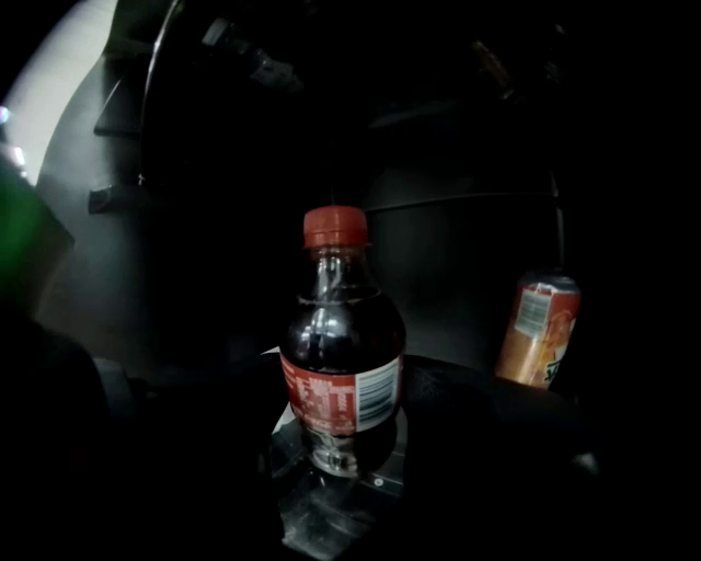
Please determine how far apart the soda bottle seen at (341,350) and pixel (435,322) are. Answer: Taking depth into account, the soda bottle seen at (341,350) and pixel (435,322) are 17.1 centimetres apart.
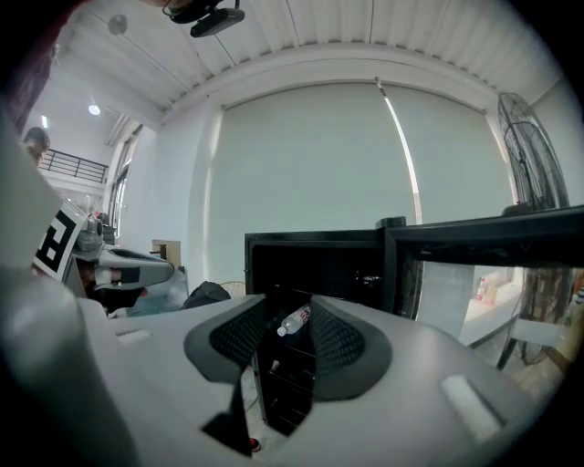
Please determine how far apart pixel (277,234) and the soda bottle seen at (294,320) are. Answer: Taking depth into account, pixel (277,234) and the soda bottle seen at (294,320) are 34.4 centimetres apart.
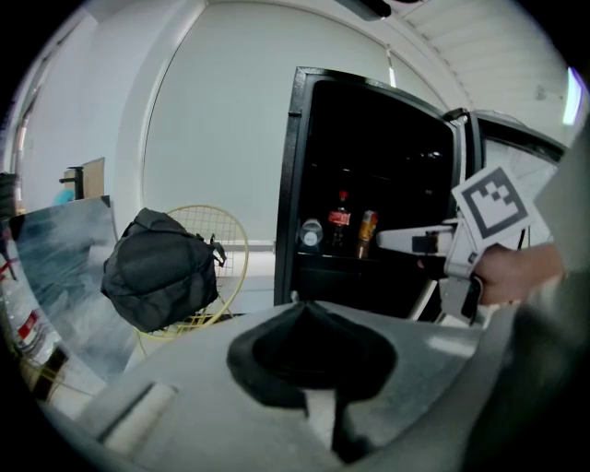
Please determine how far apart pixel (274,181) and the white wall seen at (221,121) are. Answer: Taking depth into account, pixel (274,181) and the white wall seen at (221,121) are 45.9 centimetres apart.
